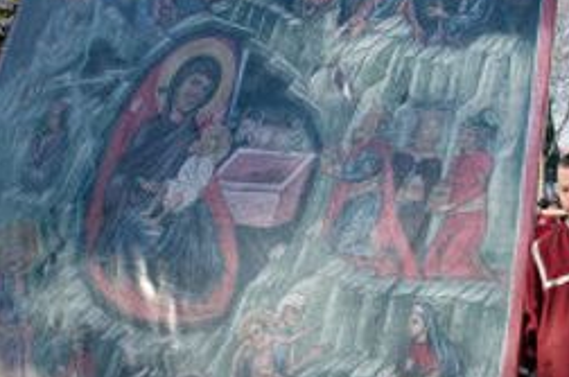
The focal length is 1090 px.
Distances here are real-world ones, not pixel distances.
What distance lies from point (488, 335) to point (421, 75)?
1243 millimetres

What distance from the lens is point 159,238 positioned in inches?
204

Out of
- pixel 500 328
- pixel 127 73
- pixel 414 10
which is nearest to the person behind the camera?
pixel 500 328

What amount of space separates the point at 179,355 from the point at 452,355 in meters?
1.30

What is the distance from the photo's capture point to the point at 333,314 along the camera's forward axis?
450 cm

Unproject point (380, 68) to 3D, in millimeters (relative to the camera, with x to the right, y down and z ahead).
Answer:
(430, -535, 4869)

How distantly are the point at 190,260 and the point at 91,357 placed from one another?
0.64 m

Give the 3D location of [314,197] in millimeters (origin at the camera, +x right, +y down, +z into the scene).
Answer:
(135, 40, 4769)

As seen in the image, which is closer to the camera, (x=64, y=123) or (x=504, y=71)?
(x=504, y=71)

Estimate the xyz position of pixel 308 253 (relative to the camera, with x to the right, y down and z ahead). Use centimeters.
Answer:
(10, 28, 468)

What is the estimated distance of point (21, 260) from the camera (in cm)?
557

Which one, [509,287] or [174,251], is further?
[174,251]

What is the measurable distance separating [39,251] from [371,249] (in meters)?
1.86

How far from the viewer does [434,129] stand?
15.1 feet

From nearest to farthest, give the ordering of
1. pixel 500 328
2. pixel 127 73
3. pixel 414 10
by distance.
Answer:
pixel 500 328, pixel 414 10, pixel 127 73

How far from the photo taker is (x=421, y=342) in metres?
4.25

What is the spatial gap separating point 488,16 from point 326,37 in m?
0.83

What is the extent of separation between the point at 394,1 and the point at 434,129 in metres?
0.74

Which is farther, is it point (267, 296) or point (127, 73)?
point (127, 73)

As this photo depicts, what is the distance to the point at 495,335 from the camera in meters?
4.10

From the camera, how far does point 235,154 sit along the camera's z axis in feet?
16.8

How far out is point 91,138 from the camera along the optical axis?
5711 millimetres

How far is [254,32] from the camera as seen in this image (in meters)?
5.38
